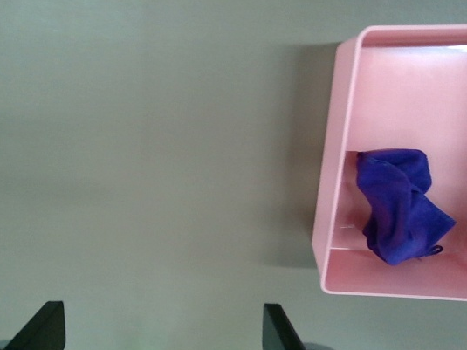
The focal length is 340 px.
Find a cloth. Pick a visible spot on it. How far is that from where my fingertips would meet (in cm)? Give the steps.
Where the fingertips would meet: pixel (167, 311), depth ≈ 16.4 cm
Cloth: pixel (397, 204), depth ≈ 44.7 cm
Forward = object depth − fingertip depth = 44.7 − 16.4 = 28.3 cm
Right of the fingertips ≈ 28.8 cm
Down from the fingertips ≈ -3.8 cm
Total distance = √(forward² + right² + down²) = √(28.3² + 28.8² + (-3.8)²) = 40.6 cm
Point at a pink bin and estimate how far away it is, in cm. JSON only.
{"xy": [332, 204], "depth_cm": 41.7}
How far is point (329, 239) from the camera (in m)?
0.423
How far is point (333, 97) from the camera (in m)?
0.438
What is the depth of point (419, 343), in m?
0.577
